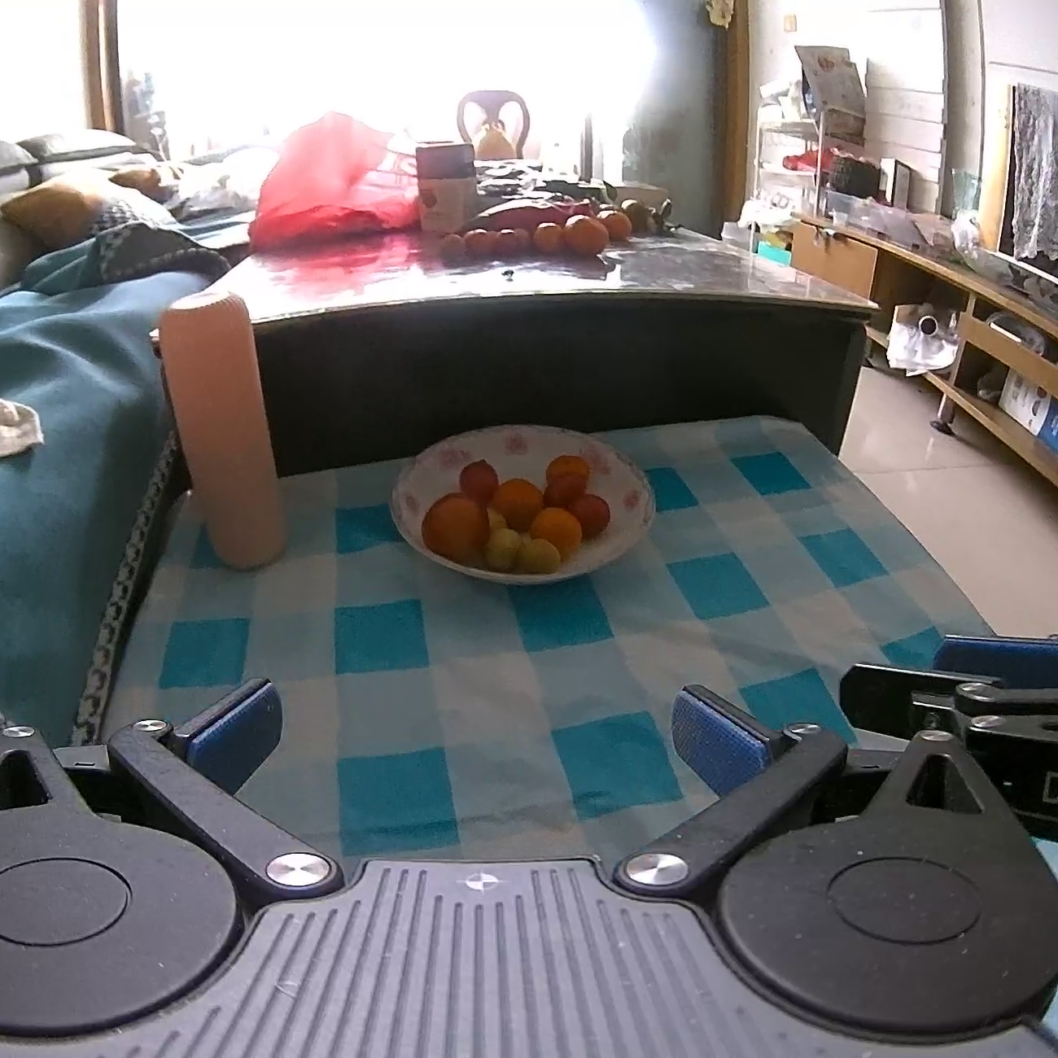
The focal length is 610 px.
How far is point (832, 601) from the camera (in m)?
0.361
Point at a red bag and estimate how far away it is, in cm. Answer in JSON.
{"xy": [335, 177], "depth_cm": 70.5}
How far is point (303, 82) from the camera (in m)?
2.560
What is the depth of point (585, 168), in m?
2.419
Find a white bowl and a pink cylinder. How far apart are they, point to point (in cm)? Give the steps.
White bowl: pixel (516, 449), depth ≈ 48.5 cm
Pink cylinder: pixel (204, 332), depth ≈ 30.4 cm
Difference across the image ≈ 19.0 cm
Depth difference = 48.5 - 30.4 = 18.1 cm
Distance = √(difference across the image² + depth difference²) = √(19.0² + 18.1²) = 26.2 cm
